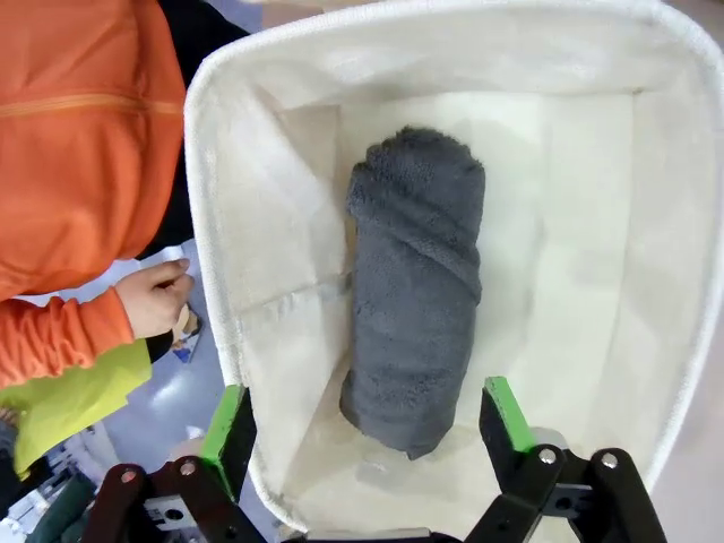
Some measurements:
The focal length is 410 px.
**Before I do anything, I need to know how wide the dark grey towel seen at (x=413, y=289) is.
a) 7.3 centimetres
b) 3.6 centimetres
c) 0.9 centimetres
d) 1.8 centimetres**
a

**Give me the depth of the dark grey towel seen at (x=413, y=289).
a) 33.3 centimetres
b) 21.1 centimetres**
b

